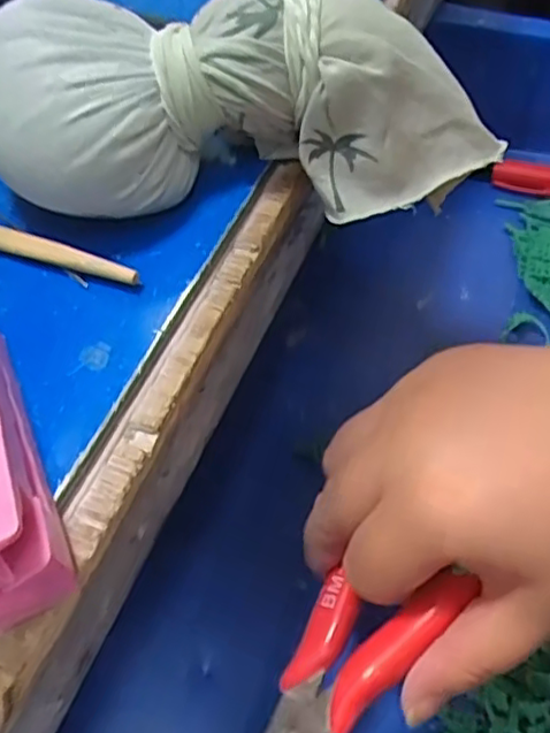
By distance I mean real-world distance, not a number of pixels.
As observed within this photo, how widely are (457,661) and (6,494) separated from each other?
140mm

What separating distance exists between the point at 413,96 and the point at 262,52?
44 mm

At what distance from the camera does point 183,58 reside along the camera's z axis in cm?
17.9

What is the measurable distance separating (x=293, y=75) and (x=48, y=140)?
6.5 cm

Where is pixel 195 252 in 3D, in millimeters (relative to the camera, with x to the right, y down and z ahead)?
(-22, -31, 195)

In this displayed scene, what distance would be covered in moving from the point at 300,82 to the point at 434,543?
12.7 cm

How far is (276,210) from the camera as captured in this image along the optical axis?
20.6 cm

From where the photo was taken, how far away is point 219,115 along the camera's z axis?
18.7 centimetres

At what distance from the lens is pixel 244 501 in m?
0.30

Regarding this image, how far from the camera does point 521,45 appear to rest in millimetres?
346

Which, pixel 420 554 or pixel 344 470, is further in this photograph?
pixel 344 470

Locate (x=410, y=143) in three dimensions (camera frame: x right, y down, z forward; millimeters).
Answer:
(38, -63, 199)

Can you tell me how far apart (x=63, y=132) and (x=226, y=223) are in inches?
1.93

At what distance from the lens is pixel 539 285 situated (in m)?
0.35

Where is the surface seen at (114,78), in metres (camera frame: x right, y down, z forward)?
(-0.039, -0.071, 0.173)

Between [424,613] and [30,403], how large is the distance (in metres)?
0.13

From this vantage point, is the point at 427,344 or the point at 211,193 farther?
the point at 427,344

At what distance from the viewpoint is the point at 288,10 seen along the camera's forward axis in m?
0.18

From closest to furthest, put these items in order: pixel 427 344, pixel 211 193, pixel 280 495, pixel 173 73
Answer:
pixel 173 73, pixel 211 193, pixel 280 495, pixel 427 344

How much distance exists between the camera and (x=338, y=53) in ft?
0.59

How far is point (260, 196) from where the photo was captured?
0.681ft

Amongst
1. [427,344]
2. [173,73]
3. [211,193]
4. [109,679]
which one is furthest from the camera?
[427,344]
